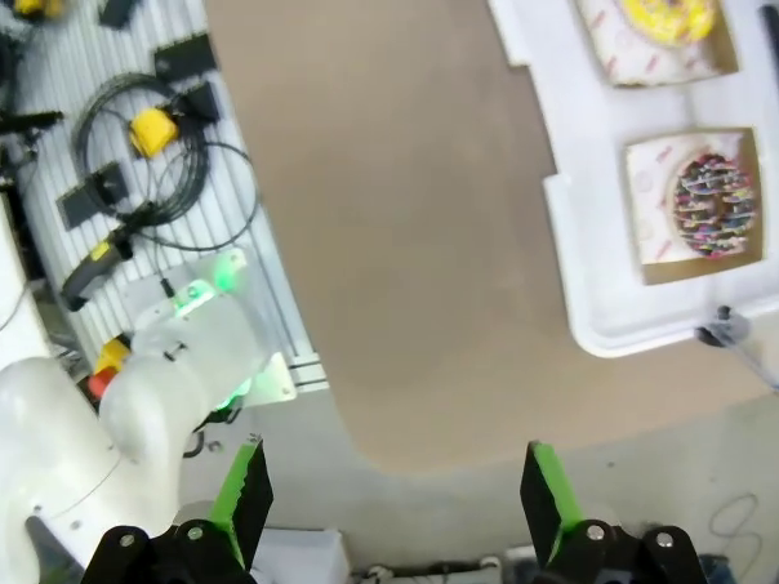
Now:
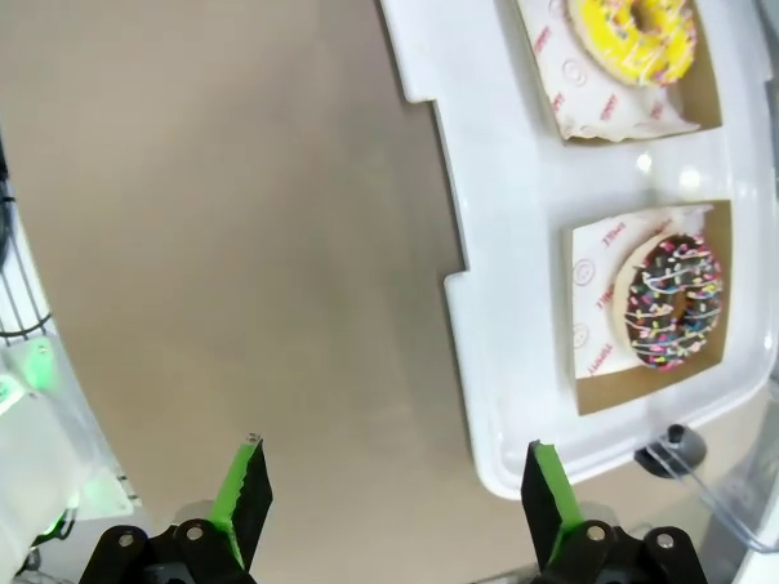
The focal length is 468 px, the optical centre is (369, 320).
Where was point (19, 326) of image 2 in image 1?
[212, 243]
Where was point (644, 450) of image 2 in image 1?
[702, 328]
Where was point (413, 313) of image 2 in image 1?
[524, 208]
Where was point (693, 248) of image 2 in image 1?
[721, 162]
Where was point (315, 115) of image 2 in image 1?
[452, 76]
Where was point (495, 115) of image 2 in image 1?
[570, 72]
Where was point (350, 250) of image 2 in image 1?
[480, 164]
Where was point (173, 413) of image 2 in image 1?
[354, 281]
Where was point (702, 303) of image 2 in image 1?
[734, 206]
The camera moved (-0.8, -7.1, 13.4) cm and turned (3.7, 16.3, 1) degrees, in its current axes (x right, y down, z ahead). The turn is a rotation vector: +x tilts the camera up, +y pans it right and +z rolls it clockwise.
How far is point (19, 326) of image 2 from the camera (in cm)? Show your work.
Match in image 1: (212, 243)
Lens distortion: too large to triangulate
Depth ≈ 40.6 cm
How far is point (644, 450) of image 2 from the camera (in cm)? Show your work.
Match in image 1: (702, 328)
Lens distortion: too large to triangulate
Depth ≈ 31.2 cm
